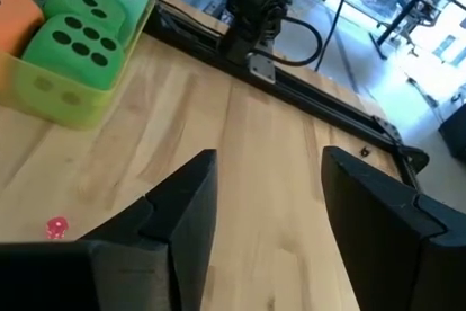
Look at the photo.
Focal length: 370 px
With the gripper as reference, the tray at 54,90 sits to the left.
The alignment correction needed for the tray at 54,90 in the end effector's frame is 0.188 m left and 0.051 m down.
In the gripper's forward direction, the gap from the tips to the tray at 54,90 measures 0.231 m.
